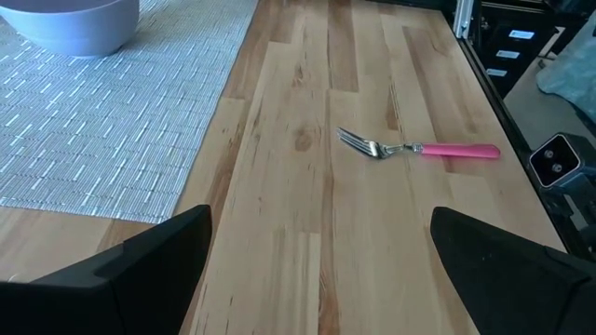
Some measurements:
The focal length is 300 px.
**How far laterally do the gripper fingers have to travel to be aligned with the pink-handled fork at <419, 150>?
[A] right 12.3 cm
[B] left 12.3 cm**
A

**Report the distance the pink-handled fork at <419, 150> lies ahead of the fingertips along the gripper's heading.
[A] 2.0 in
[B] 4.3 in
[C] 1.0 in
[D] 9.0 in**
D

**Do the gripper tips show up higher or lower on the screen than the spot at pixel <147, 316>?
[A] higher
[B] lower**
A

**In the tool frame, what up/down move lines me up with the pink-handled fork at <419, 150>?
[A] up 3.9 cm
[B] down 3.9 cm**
B

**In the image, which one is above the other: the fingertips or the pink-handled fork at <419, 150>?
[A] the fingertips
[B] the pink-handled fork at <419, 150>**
B

